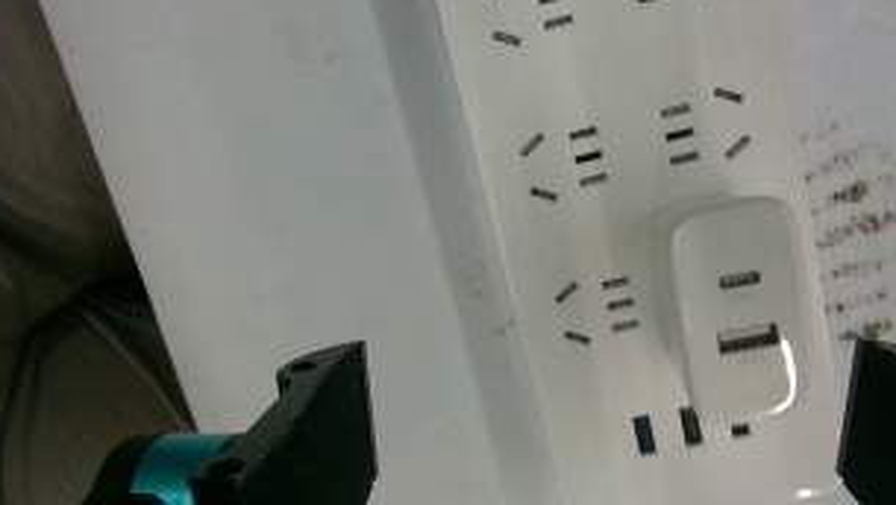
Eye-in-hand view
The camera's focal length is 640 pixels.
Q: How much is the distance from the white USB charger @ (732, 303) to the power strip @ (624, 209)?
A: ~3.9 cm
